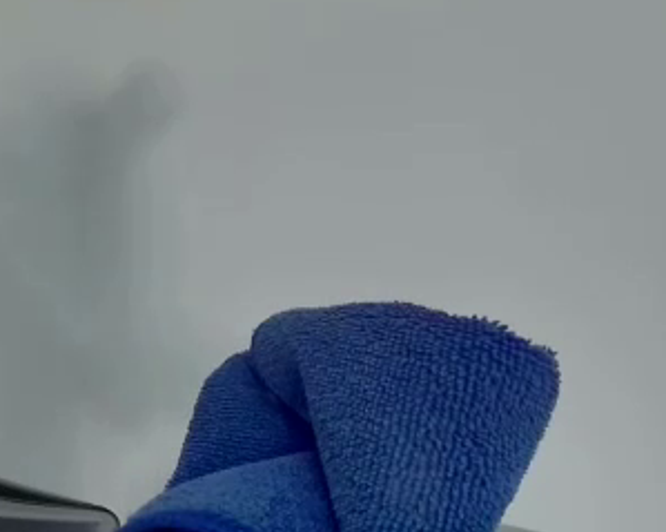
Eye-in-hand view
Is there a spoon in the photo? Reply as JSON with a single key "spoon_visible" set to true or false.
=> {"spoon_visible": false}
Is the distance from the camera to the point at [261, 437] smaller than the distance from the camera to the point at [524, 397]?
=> no
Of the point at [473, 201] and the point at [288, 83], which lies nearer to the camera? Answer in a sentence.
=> In this photo, of the point at [473, 201] and the point at [288, 83], the one closer to the camera is the point at [473, 201].
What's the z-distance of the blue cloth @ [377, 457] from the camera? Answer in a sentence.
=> The camera is separated from the blue cloth @ [377, 457] by 64 mm.
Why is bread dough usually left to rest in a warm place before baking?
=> So the yeast makes it rise.
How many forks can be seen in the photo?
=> There are no forks in the photo.
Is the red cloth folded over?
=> It's folded, but blue, not red.
